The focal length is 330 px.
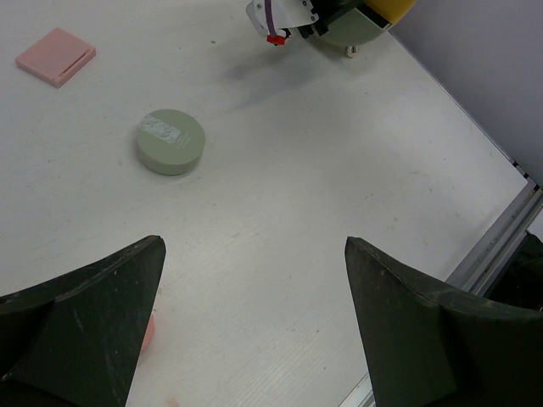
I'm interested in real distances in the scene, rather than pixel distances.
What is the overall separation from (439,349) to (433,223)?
478mm

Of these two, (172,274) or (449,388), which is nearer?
(449,388)

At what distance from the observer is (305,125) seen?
49.2 centimetres

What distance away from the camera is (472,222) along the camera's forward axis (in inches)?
20.56

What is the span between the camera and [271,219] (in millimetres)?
408

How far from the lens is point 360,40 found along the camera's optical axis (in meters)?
0.538

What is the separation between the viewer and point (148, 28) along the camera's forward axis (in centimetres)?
47.2

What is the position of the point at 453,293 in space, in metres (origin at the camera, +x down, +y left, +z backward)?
(0.022, -0.047, -0.082)

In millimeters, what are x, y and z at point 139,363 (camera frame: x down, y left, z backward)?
(143, 114, -301)

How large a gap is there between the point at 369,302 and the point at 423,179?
471 mm

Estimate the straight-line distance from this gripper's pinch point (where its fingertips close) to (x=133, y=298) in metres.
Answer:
0.055

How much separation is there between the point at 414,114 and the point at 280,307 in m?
0.433

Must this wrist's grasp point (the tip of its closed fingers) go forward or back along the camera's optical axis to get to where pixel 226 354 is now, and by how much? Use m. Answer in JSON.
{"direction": "forward", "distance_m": 0.179}

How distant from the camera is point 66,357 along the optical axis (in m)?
0.079

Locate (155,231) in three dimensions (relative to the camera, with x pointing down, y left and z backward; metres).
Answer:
(0.027, 0.117, -0.356)

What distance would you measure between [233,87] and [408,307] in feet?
1.469

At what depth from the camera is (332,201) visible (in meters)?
0.450

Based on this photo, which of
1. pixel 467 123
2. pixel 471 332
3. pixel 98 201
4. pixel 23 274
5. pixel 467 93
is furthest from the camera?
pixel 467 93

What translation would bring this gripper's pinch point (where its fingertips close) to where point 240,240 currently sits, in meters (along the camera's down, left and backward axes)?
(0.022, 0.023, -0.234)

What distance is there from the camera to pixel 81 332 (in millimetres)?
86

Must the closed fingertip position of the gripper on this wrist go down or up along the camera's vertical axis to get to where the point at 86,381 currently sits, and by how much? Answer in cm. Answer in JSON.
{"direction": "down", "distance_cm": 3.0}

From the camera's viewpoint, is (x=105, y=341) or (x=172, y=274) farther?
(x=172, y=274)

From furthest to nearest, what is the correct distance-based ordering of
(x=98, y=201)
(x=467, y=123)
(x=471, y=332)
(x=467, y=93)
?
1. (x=467, y=93)
2. (x=467, y=123)
3. (x=98, y=201)
4. (x=471, y=332)

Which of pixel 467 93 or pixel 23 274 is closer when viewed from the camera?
pixel 23 274

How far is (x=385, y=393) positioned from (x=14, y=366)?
0.314ft

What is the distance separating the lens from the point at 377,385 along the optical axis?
107 millimetres

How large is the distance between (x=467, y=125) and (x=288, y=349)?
55.1 cm
